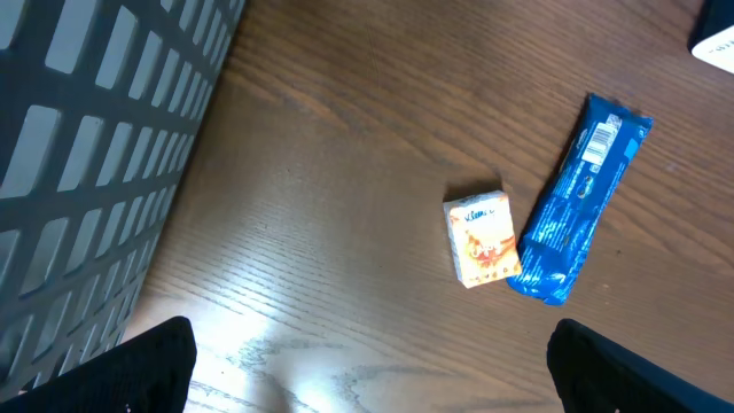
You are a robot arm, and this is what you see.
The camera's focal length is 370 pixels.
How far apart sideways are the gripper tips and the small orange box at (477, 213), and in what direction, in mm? right by 91
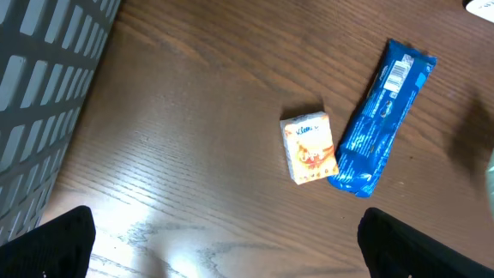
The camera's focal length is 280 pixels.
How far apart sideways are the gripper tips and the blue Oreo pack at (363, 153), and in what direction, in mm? right by 165
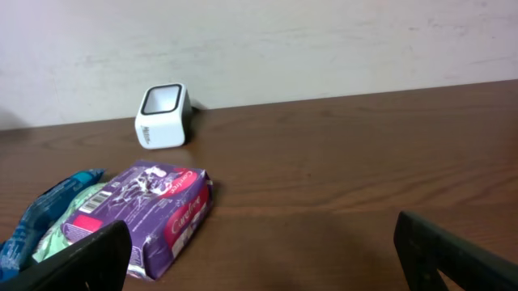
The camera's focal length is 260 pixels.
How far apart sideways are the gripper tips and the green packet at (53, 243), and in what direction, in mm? left by 229
